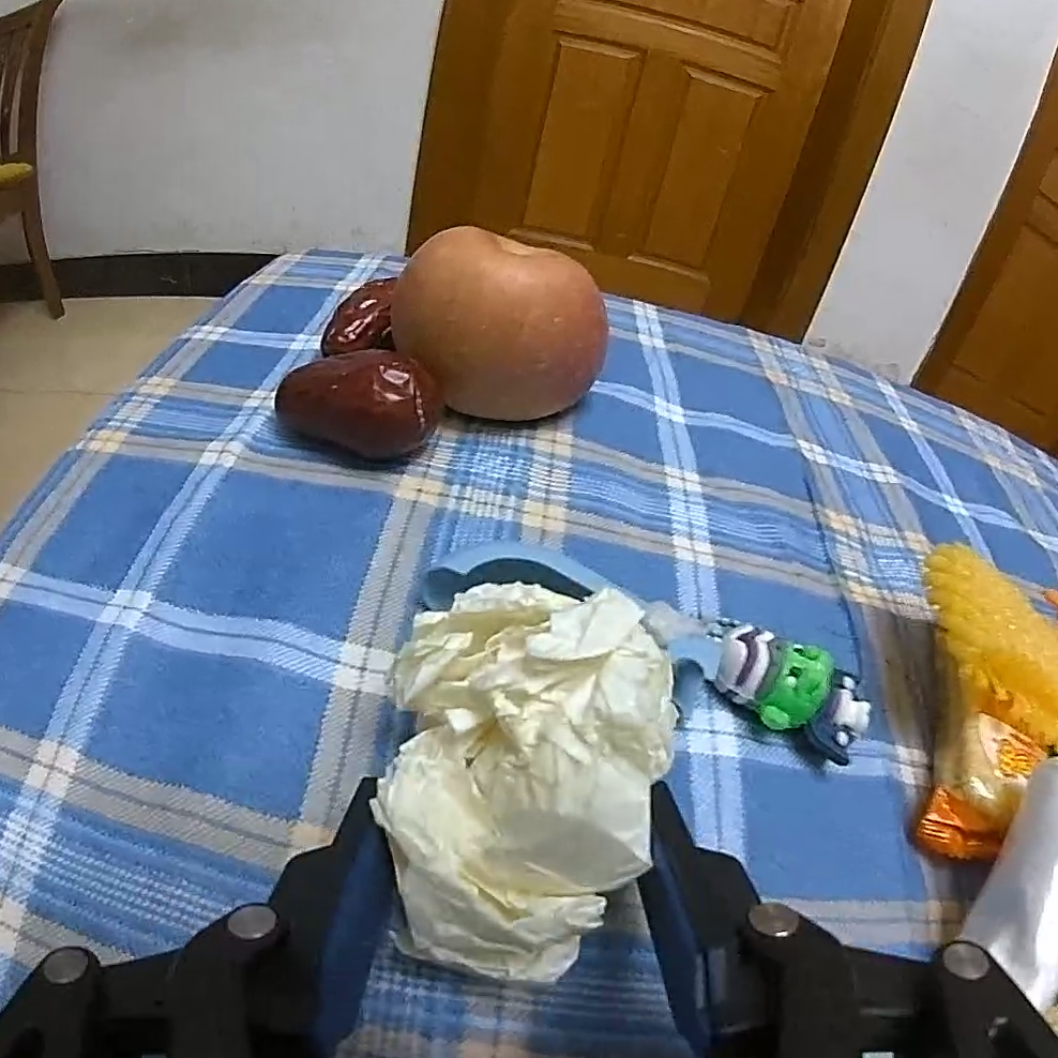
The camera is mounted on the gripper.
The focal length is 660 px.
> Raising the minimum range of a depth filter until one of the crumpled cream paper ball or the apple is dropped, which goes first?
The crumpled cream paper ball.
> Would the apple have a smaller row number than the crumpled cream paper ball in an image array where row 0 is the top?
Yes.
